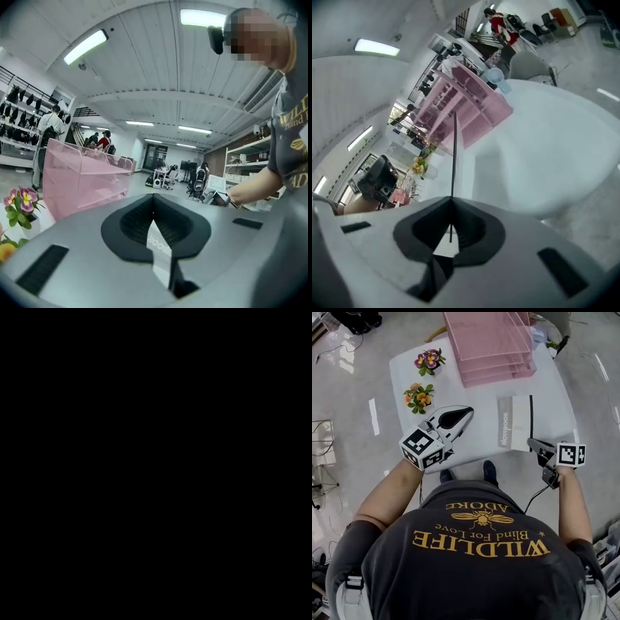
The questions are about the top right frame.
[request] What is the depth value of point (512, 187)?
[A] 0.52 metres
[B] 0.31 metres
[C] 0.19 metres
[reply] [C]
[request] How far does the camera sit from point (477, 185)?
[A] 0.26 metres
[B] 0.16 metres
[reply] [A]
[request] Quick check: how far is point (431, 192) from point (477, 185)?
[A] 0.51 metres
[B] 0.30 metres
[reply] [B]
